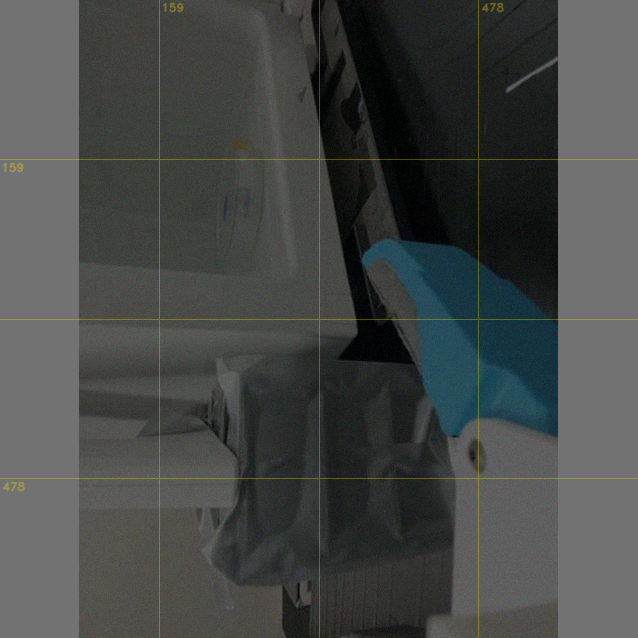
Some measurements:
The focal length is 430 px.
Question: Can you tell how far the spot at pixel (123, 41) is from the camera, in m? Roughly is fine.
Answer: 0.30 m

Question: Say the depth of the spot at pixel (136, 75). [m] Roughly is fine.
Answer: 0.32 m

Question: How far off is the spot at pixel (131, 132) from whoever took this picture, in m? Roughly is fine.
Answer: 0.36 m

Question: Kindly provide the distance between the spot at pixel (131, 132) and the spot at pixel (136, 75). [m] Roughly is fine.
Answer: 0.05 m

